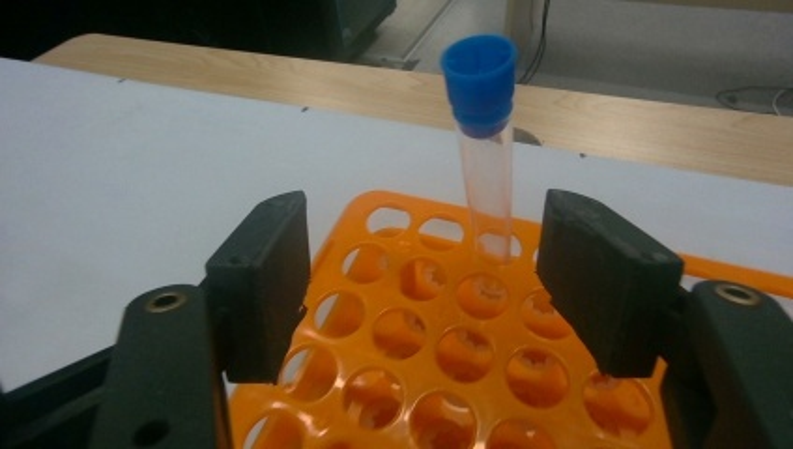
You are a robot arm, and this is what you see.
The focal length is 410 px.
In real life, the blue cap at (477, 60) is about one inch long.
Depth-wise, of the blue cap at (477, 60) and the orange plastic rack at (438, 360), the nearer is the blue cap.
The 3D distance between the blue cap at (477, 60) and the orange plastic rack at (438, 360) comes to four inches.
